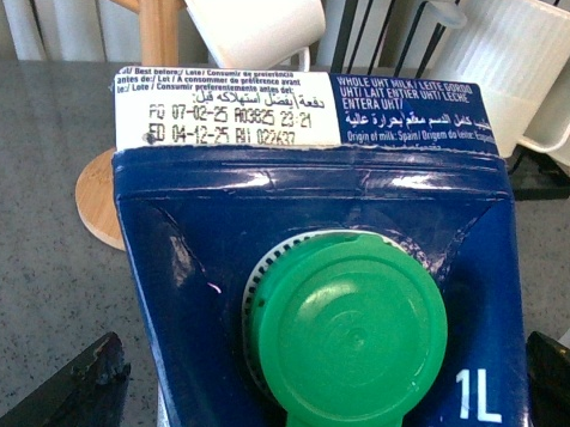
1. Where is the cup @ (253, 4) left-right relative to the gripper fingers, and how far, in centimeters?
2.0 centimeters left
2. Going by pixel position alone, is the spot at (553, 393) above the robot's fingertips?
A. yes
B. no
B
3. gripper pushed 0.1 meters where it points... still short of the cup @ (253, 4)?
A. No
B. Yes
B
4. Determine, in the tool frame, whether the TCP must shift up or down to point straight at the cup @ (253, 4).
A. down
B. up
B
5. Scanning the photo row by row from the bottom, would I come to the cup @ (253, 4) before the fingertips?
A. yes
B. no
B
